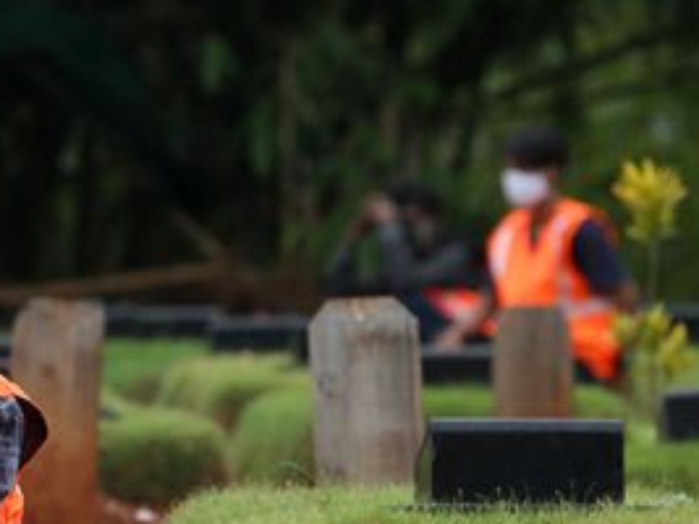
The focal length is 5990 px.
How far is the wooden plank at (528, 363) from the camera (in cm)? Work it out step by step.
Edge pixels: (532, 307), (532, 418)
Physical size ≈ 39.5 cm
Apparent size = 418 − 307 = 111 px
Depth = focal length × physical size ÷ apparent size = 5990 × 39.5 ÷ 111 = 2131.6 cm
